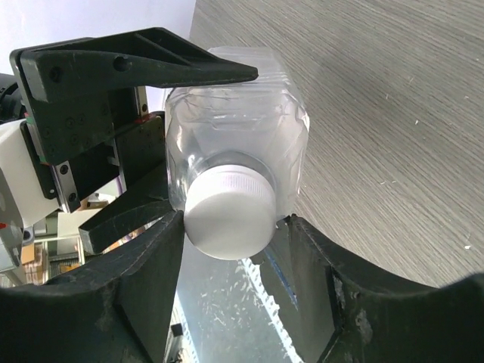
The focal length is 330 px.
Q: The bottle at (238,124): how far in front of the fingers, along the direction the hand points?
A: 4.9 cm in the pointing direction.
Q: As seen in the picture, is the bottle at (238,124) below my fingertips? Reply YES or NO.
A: NO.
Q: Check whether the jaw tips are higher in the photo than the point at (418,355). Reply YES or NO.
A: YES.
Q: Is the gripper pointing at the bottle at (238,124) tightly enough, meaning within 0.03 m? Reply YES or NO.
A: YES
